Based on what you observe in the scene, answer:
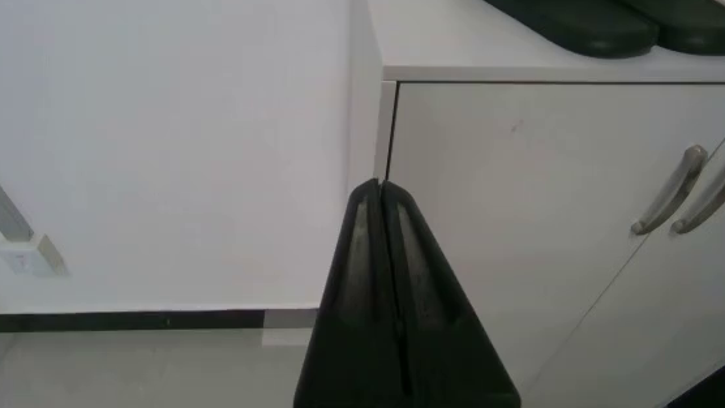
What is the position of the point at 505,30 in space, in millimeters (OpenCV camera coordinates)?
(93, -114, 285)

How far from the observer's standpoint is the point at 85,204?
24.49 inches

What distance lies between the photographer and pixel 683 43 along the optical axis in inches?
10.88

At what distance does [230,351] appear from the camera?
0.832 meters

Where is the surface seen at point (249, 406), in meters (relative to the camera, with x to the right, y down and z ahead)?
(-0.212, 0.377, 0.771)

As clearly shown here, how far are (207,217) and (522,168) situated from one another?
508 millimetres

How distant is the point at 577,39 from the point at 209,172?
49.3 centimetres

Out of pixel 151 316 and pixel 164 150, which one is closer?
pixel 164 150

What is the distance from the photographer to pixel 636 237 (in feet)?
1.226

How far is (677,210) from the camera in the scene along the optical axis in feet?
1.081

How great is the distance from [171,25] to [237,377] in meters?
0.631

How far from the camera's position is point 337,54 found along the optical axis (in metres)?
0.509

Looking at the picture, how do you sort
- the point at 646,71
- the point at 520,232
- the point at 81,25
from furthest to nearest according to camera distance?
the point at 81,25 > the point at 520,232 > the point at 646,71

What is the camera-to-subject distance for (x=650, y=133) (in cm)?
29.6

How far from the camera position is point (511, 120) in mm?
275

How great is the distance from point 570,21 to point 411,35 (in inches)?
3.92

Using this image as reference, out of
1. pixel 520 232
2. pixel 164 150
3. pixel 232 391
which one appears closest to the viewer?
pixel 520 232

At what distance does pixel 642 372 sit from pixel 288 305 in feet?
1.917

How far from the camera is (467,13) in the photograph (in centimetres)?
30.1

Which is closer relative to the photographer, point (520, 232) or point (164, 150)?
point (520, 232)

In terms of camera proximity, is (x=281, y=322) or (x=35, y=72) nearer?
(x=35, y=72)

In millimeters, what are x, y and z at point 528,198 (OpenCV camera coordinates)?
(124, -4, 324)

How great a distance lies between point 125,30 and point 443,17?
0.378 metres
